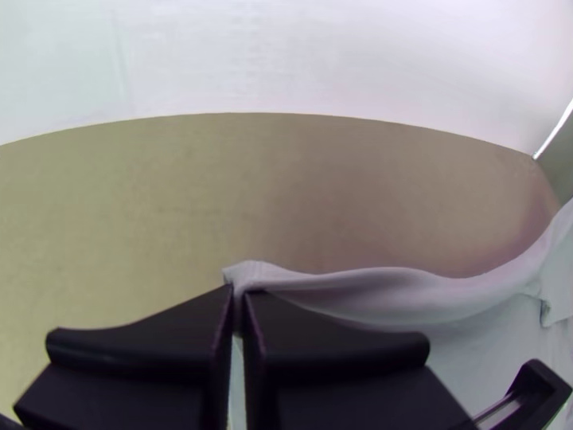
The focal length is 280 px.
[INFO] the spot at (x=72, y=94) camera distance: 23.4 cm
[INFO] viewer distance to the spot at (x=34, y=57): 17.1 cm
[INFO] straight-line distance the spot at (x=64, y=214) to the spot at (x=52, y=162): 8.5 cm
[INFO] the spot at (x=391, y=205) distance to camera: 28.0 cm
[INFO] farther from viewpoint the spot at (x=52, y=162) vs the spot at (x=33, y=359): the spot at (x=52, y=162)
